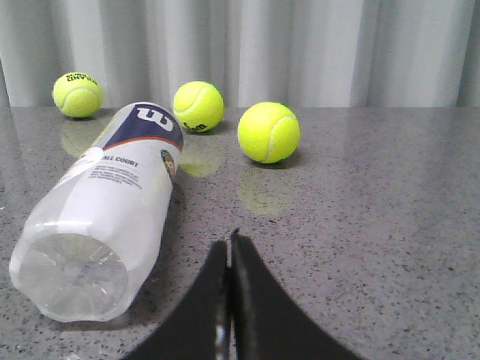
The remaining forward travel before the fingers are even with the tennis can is 8.3 cm.
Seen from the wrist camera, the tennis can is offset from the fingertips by 6.6 cm left.
